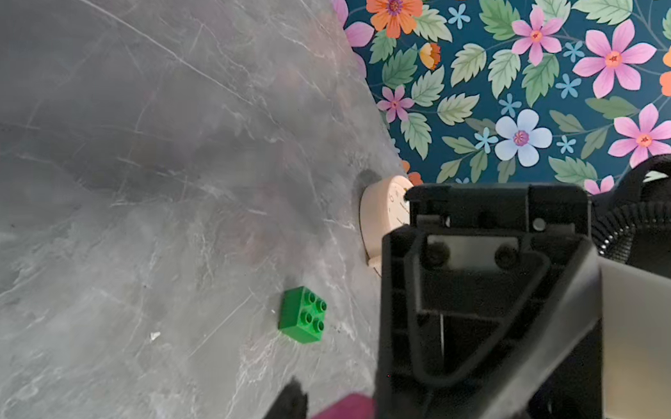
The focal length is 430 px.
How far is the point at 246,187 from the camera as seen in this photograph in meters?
0.373

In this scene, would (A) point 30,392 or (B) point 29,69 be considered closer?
(A) point 30,392

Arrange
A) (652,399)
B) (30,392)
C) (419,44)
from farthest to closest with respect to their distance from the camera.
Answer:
(419,44), (30,392), (652,399)

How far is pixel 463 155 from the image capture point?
693mm

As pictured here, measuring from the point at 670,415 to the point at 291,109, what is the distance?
0.399 meters

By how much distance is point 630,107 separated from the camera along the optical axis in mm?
556

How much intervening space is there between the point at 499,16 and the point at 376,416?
0.623m

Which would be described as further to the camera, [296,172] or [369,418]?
[296,172]

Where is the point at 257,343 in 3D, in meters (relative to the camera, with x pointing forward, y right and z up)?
(0.344, -0.054, -0.091)

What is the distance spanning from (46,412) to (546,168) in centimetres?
64.2

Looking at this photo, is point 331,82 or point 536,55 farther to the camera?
point 536,55

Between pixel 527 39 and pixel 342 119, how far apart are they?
0.302 m

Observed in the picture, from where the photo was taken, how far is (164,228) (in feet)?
1.000

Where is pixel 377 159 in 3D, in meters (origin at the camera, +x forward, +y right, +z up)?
(0.584, 0.059, 0.066)

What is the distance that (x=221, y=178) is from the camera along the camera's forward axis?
354 millimetres

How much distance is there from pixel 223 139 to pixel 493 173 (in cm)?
47.6

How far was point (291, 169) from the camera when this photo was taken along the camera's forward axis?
0.430 meters

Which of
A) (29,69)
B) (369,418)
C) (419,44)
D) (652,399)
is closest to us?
(369,418)

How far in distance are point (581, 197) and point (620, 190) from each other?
7.2 centimetres

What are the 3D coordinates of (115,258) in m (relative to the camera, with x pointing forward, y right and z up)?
(0.275, -0.123, -0.024)

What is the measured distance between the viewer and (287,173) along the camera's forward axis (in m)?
0.423

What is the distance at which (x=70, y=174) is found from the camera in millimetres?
266

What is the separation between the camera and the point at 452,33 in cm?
61.2
